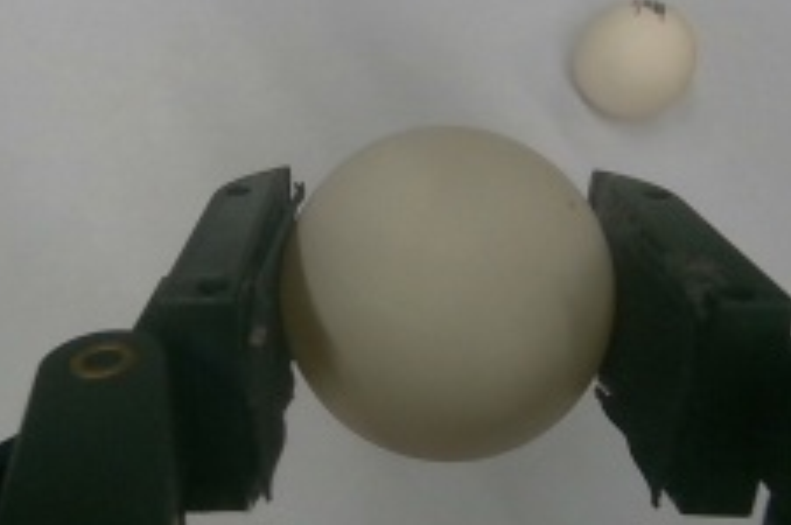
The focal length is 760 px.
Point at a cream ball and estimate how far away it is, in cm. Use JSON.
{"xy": [446, 292], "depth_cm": 8.2}
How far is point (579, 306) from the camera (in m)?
0.085
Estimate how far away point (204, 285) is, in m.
0.077
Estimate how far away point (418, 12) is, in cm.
28.2
